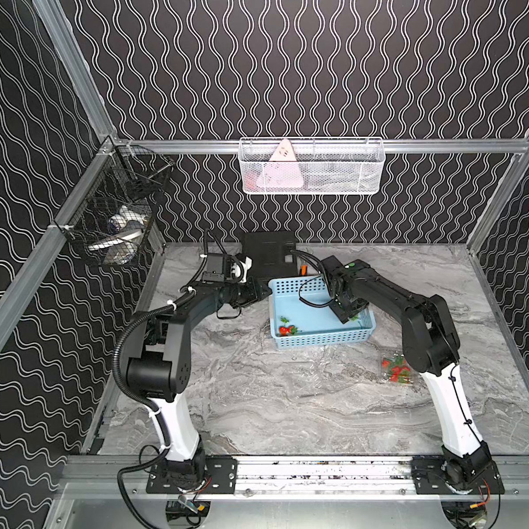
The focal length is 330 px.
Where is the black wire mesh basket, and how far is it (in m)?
(110, 223), 0.851 m
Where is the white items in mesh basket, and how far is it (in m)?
(125, 228), 0.876 m
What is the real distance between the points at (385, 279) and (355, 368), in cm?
33.2
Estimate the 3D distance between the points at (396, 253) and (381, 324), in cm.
31.9
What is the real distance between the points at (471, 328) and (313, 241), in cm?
60.9
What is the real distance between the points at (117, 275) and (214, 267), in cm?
40.4
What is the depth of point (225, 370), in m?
0.922
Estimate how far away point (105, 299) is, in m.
0.921
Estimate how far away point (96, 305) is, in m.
0.892
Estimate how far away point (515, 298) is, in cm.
102.3
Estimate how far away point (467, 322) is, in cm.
102.2
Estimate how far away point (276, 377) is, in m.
0.910
